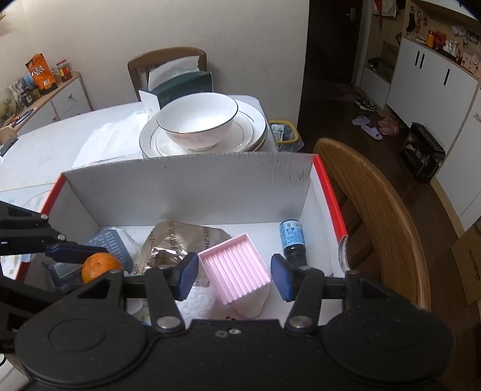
If the bottle @ (289,228) is handed over to where the orange @ (97,263) sits, which way does it travel in the image, right or left?
Options: right | left
left
Set down on a tray, which would leave more free space on it, the bowl @ (196,121) or the pink ribbed dish @ (234,266)?
Options: the bowl | the pink ribbed dish
the pink ribbed dish
Suppose the bowl @ (196,121) exactly fills one box and the pink ribbed dish @ (234,266) exactly fills another. Which box holds the bowl @ (196,121), the bigger box or the smaller box?
Options: the smaller box | the bigger box
the bigger box
If the two were slid sideways, each keeping its distance from the camera, until they overlapped in the picture, which of the orange @ (97,263) or the bottle @ (289,228) would be partly hidden?
Options: the orange | the bottle
the bottle
If only the right half of the picture were kept, would the orange @ (97,263) be cropped out?
Options: no | yes
yes
